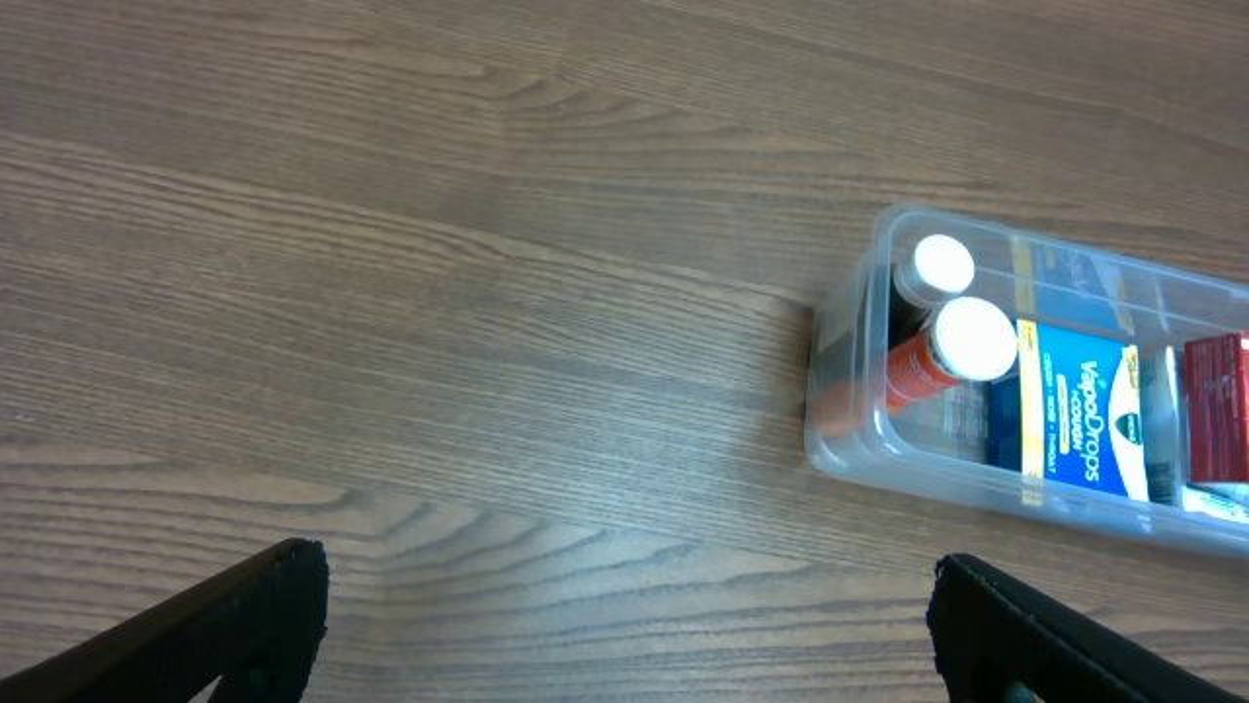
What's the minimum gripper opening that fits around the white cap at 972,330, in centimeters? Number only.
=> 3.5
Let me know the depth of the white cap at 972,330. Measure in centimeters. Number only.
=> 25.2
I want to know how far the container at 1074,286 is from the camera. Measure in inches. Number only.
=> 13.6
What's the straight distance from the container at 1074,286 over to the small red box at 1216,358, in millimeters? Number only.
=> 96
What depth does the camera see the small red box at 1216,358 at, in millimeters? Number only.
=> 354
